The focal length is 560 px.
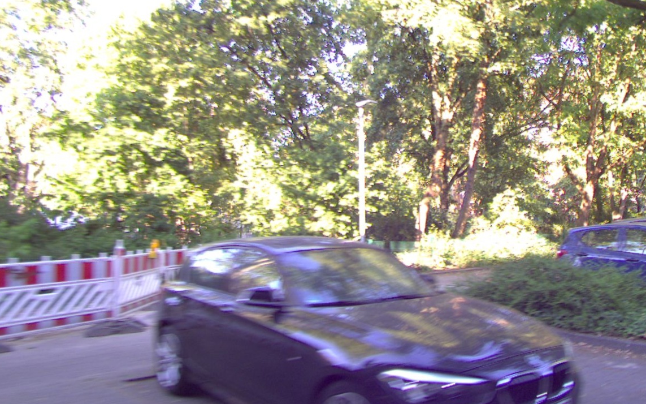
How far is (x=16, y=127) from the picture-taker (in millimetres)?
37779

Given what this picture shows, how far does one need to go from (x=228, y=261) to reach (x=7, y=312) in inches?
291

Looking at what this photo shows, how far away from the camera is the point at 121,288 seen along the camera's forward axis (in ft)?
30.3

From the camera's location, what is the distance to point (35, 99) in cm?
3631

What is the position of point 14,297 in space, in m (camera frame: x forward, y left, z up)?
(10.75, 5.65, -1.71)

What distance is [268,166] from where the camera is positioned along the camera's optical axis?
15.9m

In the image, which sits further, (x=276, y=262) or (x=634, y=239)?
(x=634, y=239)

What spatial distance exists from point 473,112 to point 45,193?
14.5m

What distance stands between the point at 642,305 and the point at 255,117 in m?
12.4

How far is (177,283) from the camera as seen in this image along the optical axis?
555cm

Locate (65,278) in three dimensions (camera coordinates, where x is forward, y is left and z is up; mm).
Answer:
(8231, 3638, -1043)

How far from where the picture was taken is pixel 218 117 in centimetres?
1816

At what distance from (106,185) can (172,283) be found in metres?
8.99

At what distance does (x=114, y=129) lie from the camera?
1566 cm

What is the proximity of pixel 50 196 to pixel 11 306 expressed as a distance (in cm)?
655

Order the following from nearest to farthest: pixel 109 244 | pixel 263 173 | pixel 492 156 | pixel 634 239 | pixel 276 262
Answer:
pixel 276 262
pixel 634 239
pixel 109 244
pixel 263 173
pixel 492 156

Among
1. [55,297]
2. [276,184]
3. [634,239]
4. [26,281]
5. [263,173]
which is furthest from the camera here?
[263,173]

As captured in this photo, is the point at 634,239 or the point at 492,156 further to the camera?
the point at 492,156

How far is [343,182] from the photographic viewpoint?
15.4 meters

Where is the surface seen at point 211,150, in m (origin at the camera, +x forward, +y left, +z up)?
(19.94, 3.85, 1.73)

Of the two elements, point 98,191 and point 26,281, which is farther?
point 98,191

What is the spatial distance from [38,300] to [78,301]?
2.37 ft

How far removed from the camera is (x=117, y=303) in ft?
29.9
